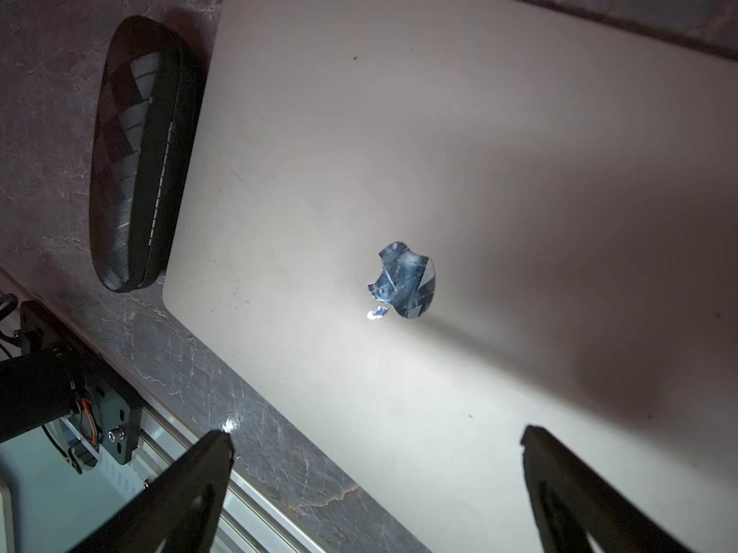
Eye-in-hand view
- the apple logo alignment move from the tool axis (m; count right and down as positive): (+0.01, -0.02)
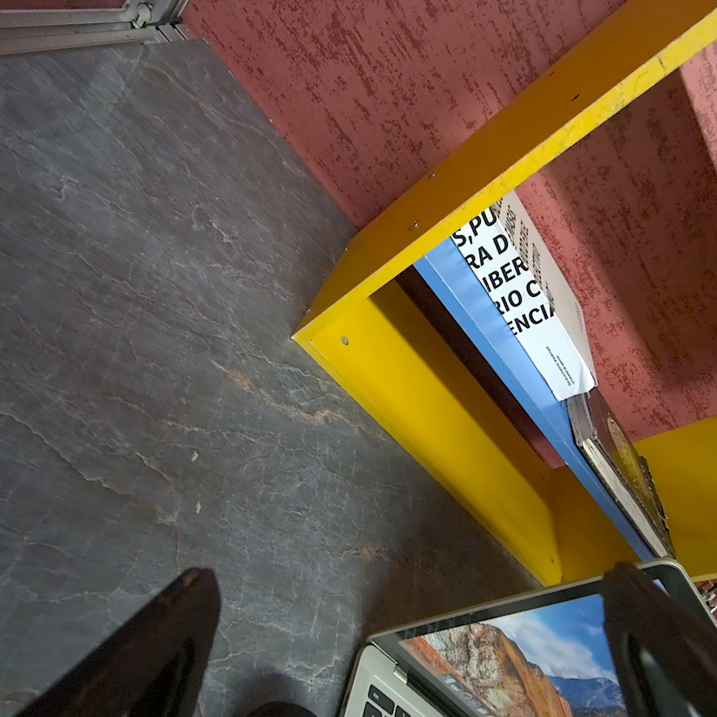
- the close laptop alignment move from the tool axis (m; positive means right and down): (+0.07, +0.18)
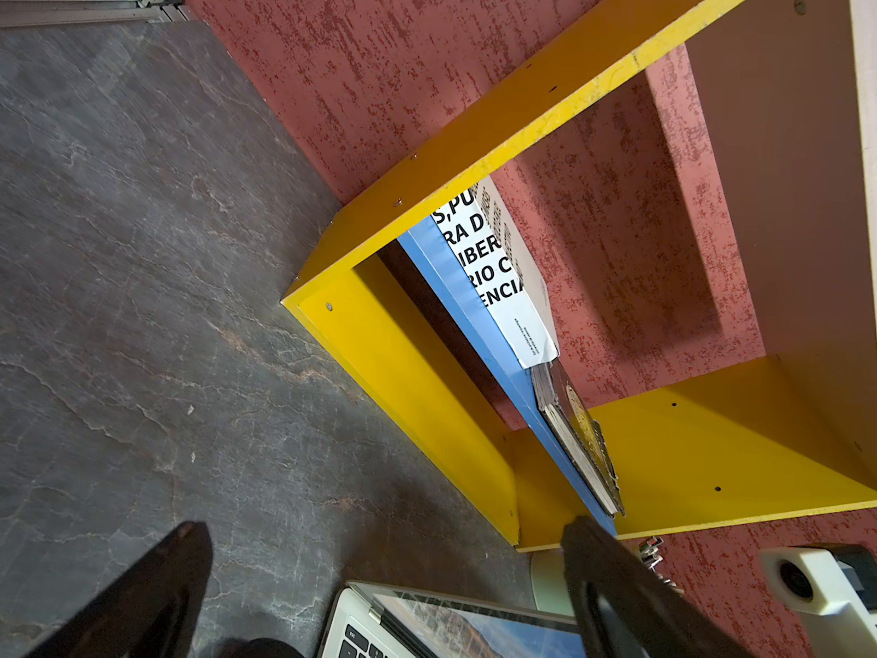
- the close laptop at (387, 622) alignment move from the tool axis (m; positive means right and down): (+0.00, +0.25)
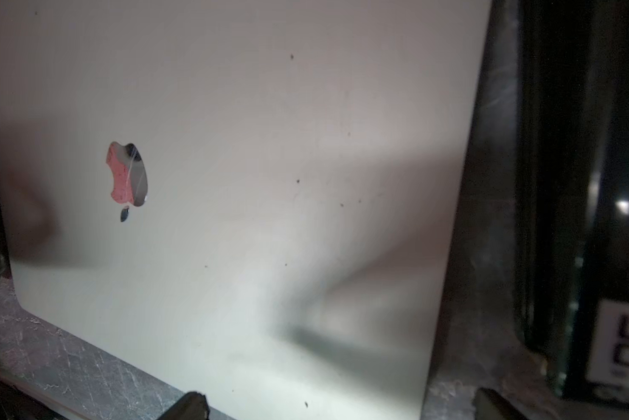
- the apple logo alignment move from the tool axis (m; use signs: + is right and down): (-0.11, -0.06)
